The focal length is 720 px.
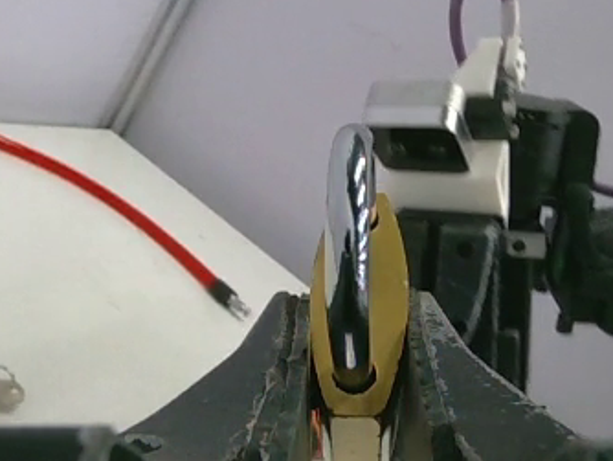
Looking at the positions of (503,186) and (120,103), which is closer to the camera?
(503,186)

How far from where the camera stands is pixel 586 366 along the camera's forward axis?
0.779 m

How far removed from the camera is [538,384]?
80.3cm

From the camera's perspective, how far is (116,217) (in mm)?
747

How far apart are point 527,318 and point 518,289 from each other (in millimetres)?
15

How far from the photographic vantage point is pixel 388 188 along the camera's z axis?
32.1 centimetres

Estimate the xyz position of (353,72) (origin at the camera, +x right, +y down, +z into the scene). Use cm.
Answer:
(5.7, -18.8, 85.5)

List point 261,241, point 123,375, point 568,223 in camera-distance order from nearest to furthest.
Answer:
point 568,223
point 123,375
point 261,241

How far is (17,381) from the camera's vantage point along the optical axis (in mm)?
476

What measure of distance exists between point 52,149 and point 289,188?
27.5 cm

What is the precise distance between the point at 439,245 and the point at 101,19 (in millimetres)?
681

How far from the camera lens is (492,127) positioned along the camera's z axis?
0.981ft

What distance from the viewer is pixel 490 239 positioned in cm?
29.0

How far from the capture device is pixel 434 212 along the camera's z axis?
0.313m

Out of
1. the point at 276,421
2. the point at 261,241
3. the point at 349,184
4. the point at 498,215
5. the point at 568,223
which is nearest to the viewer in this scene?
the point at 276,421

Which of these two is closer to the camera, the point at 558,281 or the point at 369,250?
the point at 369,250

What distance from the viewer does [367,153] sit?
109 millimetres

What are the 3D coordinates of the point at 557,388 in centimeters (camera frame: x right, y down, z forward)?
(28.3, 17.8, 79.5)

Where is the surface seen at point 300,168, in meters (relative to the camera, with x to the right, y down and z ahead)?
(-0.007, -0.077, 0.893)

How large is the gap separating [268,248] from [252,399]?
82.8 centimetres

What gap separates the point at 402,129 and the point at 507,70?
0.177 feet

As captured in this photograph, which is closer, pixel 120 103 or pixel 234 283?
pixel 234 283

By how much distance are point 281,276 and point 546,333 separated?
30.8cm
